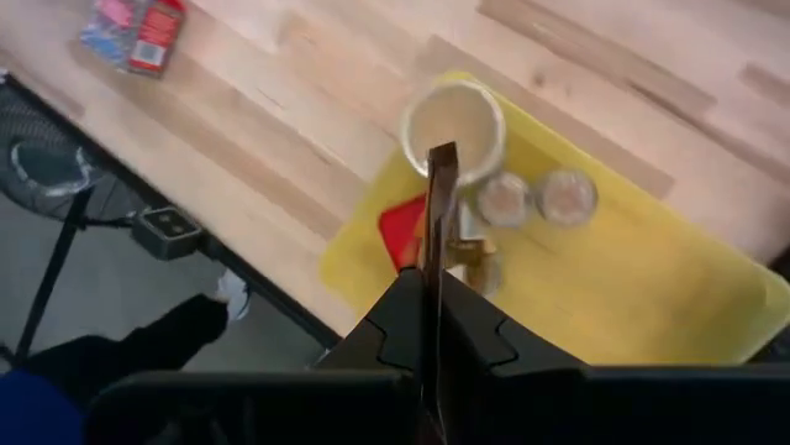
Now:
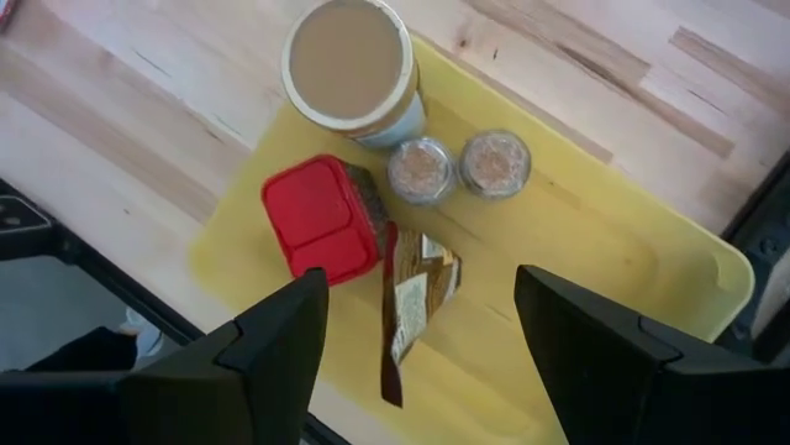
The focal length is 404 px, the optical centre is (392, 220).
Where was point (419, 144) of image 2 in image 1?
[503, 182]
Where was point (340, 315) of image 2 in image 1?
hidden
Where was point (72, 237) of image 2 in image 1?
[213, 239]
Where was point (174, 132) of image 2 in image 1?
[291, 156]
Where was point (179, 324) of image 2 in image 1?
[297, 310]
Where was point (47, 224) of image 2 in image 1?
[198, 230]
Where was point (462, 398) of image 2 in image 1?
hidden
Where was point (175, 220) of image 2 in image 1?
[293, 228]
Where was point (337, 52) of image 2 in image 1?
[446, 126]
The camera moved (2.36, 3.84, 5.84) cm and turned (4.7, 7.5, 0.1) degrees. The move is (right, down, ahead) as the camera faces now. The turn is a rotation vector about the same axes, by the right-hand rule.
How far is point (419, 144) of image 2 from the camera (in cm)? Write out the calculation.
In image 1: (503, 182)
Lens distortion: small
Corrected for the turn = (503, 182) rotated by (-4.7, -7.5, -0.1) degrees = (447, 216)
Parallax in y = 216 − 144 = 72 px
Pixels from centre = 216 − 220 = -4 px
Depth = (focal length × move down − pixels from centre × move ahead) ÷ parallax = (404 × 3.84 − (-4) × 5.84) ÷ 72 = (1551.36 − (-23.36)) ÷ 72 = 1574.72 ÷ 72 = 21.9 cm
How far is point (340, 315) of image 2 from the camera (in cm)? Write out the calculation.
In image 1: hidden, so can't triangulate
Depth ≈ 29.4 cm
